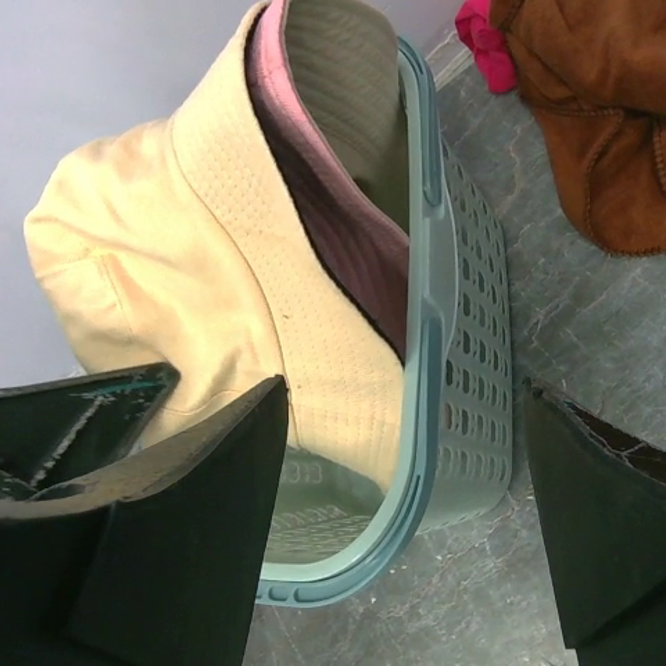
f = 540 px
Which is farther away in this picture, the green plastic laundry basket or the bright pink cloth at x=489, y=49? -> The bright pink cloth.
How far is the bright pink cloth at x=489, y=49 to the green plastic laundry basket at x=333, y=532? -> 37.3 cm.
